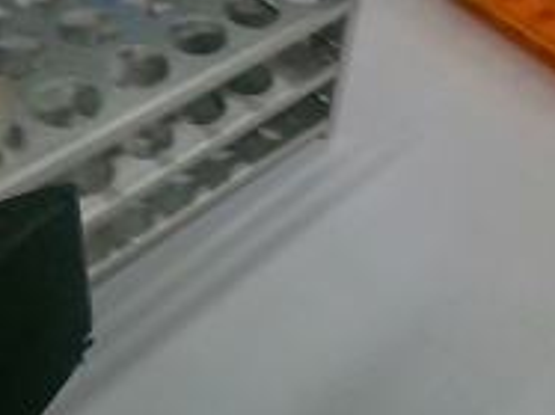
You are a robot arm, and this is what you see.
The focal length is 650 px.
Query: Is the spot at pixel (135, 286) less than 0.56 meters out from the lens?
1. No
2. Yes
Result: 2
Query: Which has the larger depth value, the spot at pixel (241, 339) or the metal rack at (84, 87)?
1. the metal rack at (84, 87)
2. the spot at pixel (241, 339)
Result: 2
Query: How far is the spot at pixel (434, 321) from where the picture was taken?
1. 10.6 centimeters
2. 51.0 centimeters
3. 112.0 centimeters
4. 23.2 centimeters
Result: 4
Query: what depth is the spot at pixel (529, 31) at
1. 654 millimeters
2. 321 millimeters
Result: 2
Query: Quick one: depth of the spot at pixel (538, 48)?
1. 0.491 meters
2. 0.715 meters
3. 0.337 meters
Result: 3
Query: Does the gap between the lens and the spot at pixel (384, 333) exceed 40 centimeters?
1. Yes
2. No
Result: 2
